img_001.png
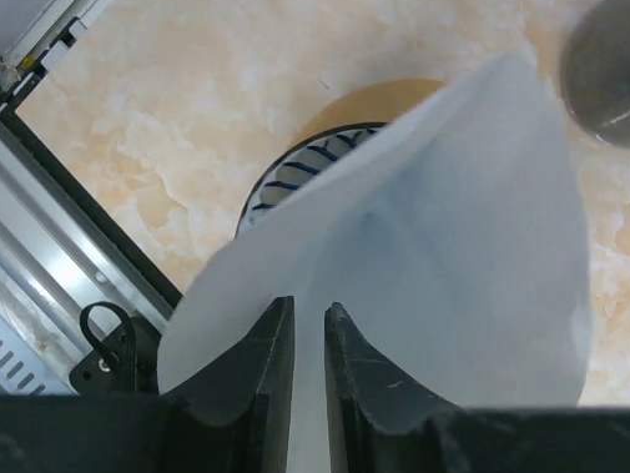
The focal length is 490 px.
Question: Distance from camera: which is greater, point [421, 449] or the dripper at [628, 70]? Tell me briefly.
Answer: The more distant is the dripper at [628, 70].

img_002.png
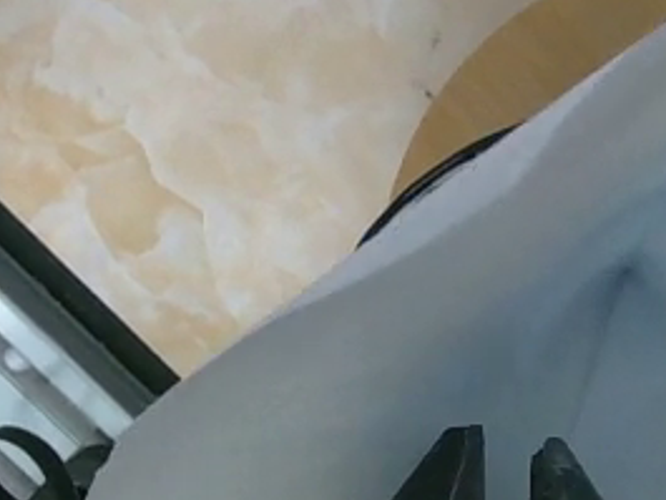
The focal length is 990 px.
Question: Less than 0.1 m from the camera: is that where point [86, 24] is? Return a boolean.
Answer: false

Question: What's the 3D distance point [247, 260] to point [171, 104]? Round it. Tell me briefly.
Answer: I get 0.05 m.

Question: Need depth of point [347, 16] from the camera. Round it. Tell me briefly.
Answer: It's 0.28 m away.

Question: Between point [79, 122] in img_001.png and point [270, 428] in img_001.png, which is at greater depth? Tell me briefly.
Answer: That's point [79, 122] in img_001.png.

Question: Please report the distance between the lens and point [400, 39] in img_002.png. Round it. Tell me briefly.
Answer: It's roughly 0.28 m from the lens.

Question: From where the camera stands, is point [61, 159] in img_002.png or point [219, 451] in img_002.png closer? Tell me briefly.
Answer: Point [219, 451] in img_002.png is closer.

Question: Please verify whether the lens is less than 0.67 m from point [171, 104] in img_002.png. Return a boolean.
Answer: true

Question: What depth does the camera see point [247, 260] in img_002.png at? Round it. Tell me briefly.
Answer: I'd say 0.30 m.

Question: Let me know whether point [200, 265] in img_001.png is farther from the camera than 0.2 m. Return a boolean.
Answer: true

